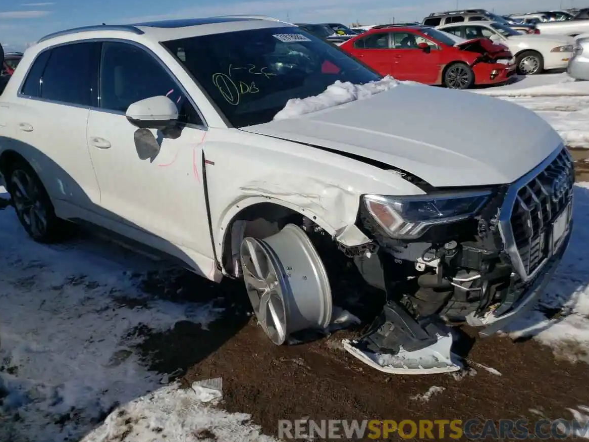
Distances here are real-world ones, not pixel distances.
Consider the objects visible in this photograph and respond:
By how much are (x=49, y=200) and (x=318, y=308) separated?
300cm

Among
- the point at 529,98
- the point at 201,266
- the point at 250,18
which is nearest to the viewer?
the point at 201,266

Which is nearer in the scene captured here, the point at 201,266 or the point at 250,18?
the point at 201,266

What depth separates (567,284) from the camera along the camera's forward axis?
361 cm

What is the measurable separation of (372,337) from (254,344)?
30.5 inches

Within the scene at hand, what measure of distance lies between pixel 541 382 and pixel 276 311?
4.70ft

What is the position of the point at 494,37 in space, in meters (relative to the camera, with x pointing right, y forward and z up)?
(5.46, 14.81, 5.01)

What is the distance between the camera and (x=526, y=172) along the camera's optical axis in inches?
103

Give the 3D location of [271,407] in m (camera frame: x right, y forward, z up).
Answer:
(-0.12, 2.76, -0.95)

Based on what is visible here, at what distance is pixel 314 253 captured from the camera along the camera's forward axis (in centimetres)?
285

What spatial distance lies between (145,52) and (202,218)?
1.19m

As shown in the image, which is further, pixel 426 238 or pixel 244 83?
pixel 244 83

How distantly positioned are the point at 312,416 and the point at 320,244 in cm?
93

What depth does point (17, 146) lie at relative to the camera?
15.3 feet

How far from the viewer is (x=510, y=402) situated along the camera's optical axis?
8.84 ft

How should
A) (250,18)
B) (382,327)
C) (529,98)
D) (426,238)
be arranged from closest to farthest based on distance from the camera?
(426,238)
(382,327)
(250,18)
(529,98)

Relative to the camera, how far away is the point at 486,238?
2.42 metres

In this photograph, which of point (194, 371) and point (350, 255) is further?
point (194, 371)

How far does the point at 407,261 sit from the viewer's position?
270 centimetres

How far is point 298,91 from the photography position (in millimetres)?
3481

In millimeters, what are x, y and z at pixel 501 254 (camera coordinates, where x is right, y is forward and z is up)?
(933, 2450, -150)

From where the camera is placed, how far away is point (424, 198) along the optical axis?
7.84ft

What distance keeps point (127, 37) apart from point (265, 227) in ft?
5.47
